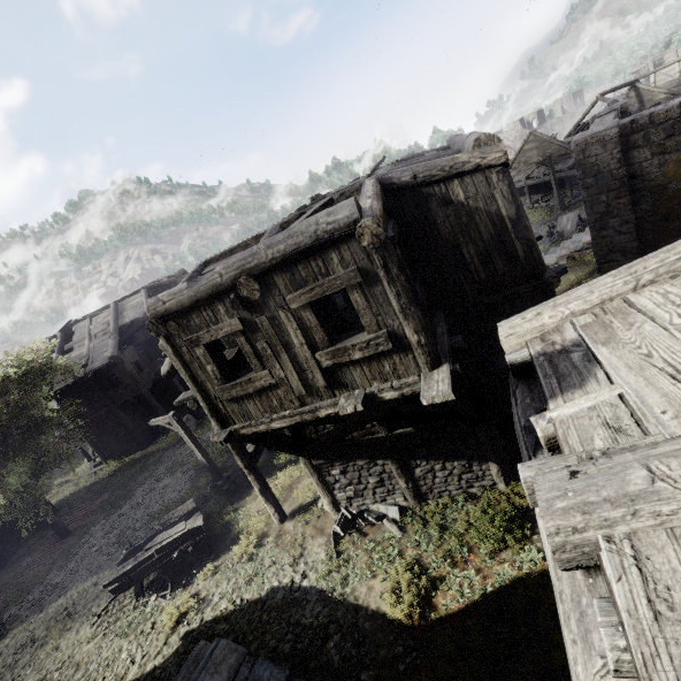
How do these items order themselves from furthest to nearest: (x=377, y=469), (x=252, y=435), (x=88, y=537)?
(x=88, y=537), (x=377, y=469), (x=252, y=435)

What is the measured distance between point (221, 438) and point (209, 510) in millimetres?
9339

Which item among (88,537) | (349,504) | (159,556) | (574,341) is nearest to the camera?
(574,341)

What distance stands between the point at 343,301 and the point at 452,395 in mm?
7055

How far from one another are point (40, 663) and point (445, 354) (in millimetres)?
16024

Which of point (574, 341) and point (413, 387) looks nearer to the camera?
point (574, 341)

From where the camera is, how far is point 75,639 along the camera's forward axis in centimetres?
1206

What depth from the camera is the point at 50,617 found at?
13866mm

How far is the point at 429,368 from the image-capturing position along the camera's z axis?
6.12 metres

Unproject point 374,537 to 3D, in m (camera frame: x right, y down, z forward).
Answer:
(0.91, 5.33, 10.10)

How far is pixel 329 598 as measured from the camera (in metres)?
9.00

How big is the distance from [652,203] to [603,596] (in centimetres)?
1559

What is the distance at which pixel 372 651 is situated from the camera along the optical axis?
7.43m

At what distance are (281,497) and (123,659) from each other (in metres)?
5.95

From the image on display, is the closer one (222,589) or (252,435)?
(252,435)

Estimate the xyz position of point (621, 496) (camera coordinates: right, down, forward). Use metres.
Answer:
(1.20, 0.66, 1.59)

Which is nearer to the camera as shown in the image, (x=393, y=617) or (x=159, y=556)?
(x=393, y=617)

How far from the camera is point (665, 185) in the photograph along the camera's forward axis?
12128 millimetres

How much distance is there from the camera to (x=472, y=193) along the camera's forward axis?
7.03m

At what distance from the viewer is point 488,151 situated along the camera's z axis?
665cm

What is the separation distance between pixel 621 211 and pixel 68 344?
33.0 metres

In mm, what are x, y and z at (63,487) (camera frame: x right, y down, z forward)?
(-21208, 11198, 28330)

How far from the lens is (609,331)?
2.83 m
